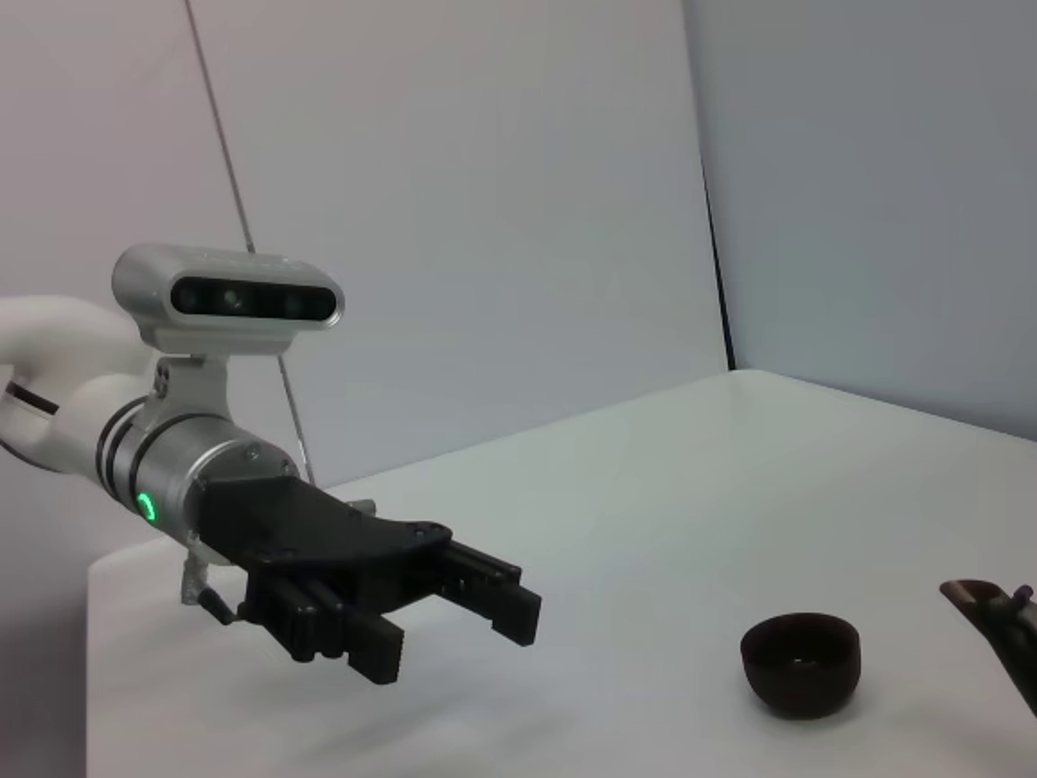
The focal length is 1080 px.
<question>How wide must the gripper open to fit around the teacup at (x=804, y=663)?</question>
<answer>1.9 inches.</answer>
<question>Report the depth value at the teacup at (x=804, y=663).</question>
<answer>19.1 inches.</answer>
